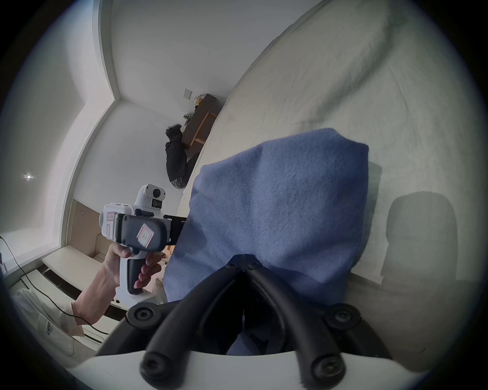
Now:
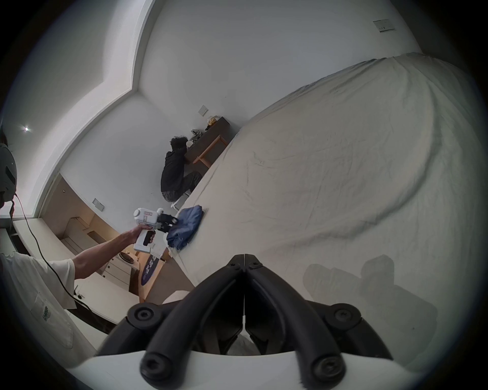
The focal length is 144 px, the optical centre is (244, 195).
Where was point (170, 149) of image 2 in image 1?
[168, 140]
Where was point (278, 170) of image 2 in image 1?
[240, 118]
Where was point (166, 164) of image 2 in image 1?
[168, 155]
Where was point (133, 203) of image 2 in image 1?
hidden
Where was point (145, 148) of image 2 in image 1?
[145, 147]
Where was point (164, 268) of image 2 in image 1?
hidden
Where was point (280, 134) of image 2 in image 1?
[249, 87]
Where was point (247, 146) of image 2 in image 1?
[227, 111]
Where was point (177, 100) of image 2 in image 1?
[160, 93]
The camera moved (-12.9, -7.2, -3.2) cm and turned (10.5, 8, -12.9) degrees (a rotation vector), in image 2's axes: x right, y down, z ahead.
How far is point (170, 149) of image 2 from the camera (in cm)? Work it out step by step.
Match in image 1: (168, 140)
Lens distortion: too large to triangulate
Depth ≈ 206.9 cm
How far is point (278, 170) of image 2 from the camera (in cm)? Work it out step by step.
Match in image 1: (240, 118)
Lens distortion: too large to triangulate
Depth ≈ 43.2 cm
